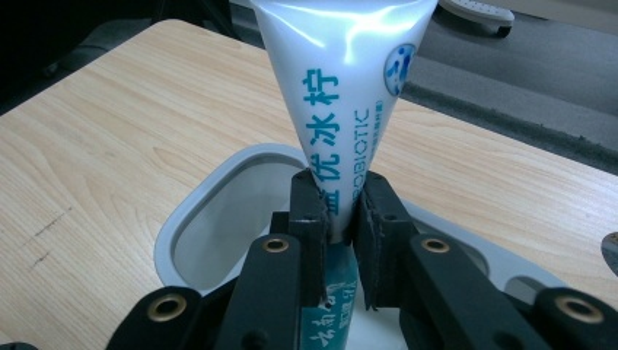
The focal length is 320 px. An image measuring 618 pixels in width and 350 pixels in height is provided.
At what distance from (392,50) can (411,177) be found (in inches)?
8.89

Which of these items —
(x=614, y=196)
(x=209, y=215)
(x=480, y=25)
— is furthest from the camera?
(x=480, y=25)

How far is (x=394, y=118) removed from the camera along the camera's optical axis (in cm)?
31.9

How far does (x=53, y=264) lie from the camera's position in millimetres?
225

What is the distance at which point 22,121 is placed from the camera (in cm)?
30.7

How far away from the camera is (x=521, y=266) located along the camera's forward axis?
0.349 feet

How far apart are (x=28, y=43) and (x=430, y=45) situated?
1.594 meters

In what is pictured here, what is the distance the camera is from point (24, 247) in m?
0.232

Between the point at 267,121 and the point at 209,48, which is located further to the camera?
the point at 209,48

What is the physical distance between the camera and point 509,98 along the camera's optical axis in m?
1.238

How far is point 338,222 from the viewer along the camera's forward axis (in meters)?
0.093

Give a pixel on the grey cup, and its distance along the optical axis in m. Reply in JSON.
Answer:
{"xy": [219, 219], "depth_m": 0.147}

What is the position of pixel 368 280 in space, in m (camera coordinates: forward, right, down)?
(0.083, 0.016, 0.028)

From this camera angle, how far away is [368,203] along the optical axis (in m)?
0.086

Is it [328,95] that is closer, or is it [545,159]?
[328,95]

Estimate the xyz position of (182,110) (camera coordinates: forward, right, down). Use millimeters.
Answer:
(320, -127, -66)

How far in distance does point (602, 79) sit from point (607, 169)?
52.8 centimetres

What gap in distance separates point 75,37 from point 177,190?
138.4 centimetres
